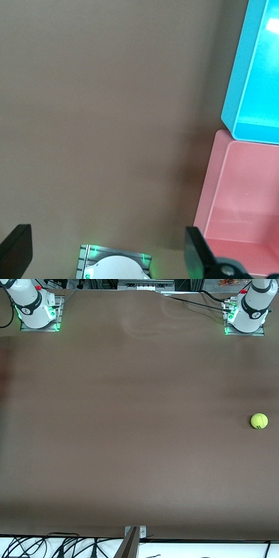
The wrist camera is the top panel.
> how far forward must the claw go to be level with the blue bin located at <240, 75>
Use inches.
The blue bin located at <240, 75> is 13.4 in ahead.
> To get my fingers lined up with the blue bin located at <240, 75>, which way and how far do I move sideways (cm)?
22.7 cm to the right.
